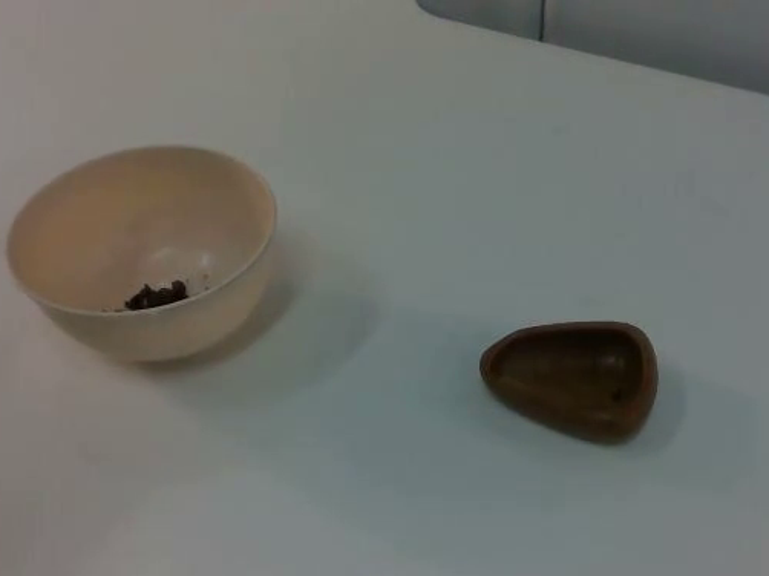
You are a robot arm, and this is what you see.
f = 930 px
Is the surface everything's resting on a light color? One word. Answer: Yes
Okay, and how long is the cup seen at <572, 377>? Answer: 3.6in.
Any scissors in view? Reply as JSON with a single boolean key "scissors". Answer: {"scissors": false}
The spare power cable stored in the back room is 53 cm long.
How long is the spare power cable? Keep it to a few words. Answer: 53 cm long
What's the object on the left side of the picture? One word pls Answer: Bowl
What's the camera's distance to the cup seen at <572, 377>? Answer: 20.3in.
